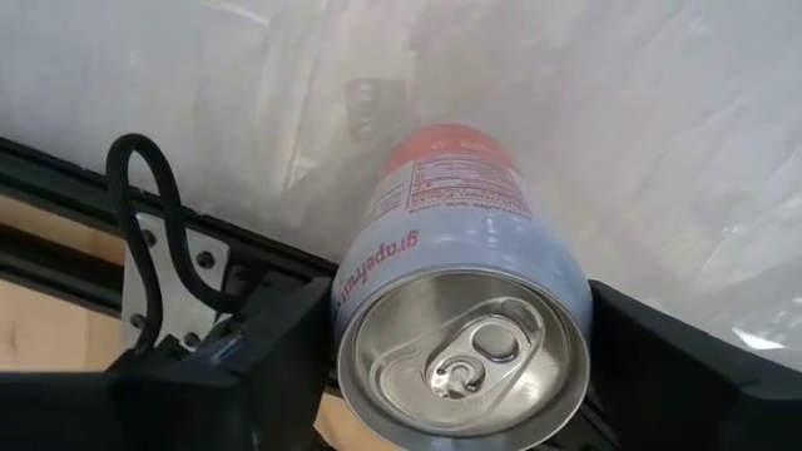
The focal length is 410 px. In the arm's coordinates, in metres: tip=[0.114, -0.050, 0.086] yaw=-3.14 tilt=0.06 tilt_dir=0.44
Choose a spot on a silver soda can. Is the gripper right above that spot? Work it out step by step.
Silver soda can: at (463, 315)
Where the gripper would land: (442, 300)
Error right in the image ≈ 0.004 m
Error up in the image ≈ 0.009 m (measured parallel to the ground, though from here the point appears below the landing spot)
Image right, in the arm's axes = (cos(yaw), sin(yaw)) = (cos(-3.14), sin(-3.14)) = (-1.000, -0.002)
Image up, in the arm's axes = (-sin(yaw), cos(yaw)) = (0.002, -1.000)
Move = error right * image right + error up * image up = 0.004 * (-1.000, -0.002) + 0.009 * (0.002, -1.000) = (-0.004, -0.009) m
Goal = tip + move = (0.114, -0.050) + (-0.004, -0.009) = (0.110, -0.059) m
Length of the move = sqrt((-0.004)^2 + (-0.009)^2) = 0.010 m
Lined up (within 0.02 m)? 0.010 < 0.02, so yes
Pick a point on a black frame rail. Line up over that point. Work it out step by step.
Black frame rail: at (75, 188)
Where the gripper would land: (442, 300)
Error right in the image ≈ -0.181 m
Error up in the image ≈ 0.003 m
Image right, in the arm's axes = (cos(yaw), sin(yaw)) = (cos(-3.14), sin(-3.14)) = (-1.000, -0.002)
Image up, in the arm's axes = (-sin(yaw), cos(yaw)) = (0.002, -1.000)
Move = error right * image right + error up * image up = -0.181 * (-1.000, -0.002) + 0.003 * (0.002, -1.000) = (0.181, -0.003) m
Goal = tip + move = (0.114, -0.050) + (0.181, -0.003) = (0.295, -0.053) m
Length of the move = sqrt(0.181^2 + (-0.003)^2) = 0.181 m
Lined up to begin with (within 0.02 m)? 0.181 >= 0.02, so no
